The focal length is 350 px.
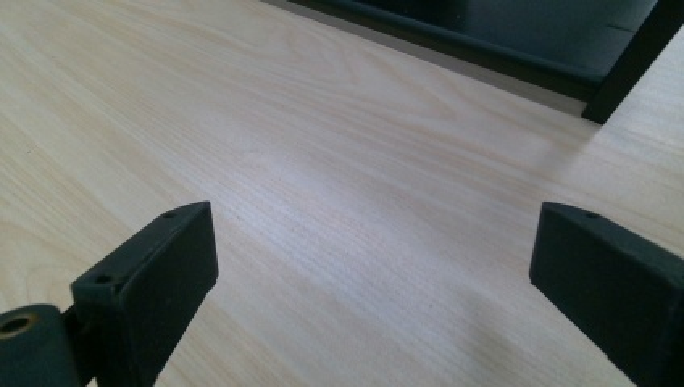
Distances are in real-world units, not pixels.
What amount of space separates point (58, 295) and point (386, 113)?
0.16 m

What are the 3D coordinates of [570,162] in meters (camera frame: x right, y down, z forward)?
(0.100, -0.014, 0.153)

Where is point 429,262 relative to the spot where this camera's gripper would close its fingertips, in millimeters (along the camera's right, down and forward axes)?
(25, 20, 22)

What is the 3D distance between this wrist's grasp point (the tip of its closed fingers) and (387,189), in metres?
0.04

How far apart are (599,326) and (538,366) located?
0.05 m

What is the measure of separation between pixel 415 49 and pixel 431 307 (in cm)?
14.5

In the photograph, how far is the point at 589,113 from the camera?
6.36 inches

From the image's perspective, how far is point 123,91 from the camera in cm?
20.6

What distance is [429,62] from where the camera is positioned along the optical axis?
0.20 meters

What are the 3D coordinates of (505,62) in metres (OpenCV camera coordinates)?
(0.083, -0.066, 0.176)

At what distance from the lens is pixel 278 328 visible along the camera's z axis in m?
0.13

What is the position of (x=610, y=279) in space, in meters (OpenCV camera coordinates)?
(0.054, 0.018, 0.070)

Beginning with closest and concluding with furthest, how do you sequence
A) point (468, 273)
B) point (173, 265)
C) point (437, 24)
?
1. point (173, 265)
2. point (468, 273)
3. point (437, 24)

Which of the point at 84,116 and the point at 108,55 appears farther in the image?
the point at 108,55

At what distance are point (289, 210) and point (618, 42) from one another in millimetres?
184

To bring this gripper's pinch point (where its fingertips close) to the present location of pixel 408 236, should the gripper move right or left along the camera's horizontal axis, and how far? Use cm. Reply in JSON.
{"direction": "right", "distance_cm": 1.8}

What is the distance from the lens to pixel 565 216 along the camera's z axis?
0.267 feet

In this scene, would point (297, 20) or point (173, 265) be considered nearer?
point (173, 265)

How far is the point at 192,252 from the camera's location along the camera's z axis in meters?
0.08

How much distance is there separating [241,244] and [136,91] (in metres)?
0.13

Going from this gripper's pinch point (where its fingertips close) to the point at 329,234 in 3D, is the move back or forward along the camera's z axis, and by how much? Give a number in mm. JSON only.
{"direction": "forward", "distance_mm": 32}

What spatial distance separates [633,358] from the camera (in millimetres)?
66

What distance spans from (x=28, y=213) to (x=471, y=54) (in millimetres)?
232

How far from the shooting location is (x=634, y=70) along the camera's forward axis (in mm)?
140

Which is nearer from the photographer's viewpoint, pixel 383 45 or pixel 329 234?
pixel 329 234

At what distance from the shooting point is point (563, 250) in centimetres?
8.2

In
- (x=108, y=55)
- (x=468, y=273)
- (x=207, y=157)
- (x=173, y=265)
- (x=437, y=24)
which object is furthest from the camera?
(x=108, y=55)
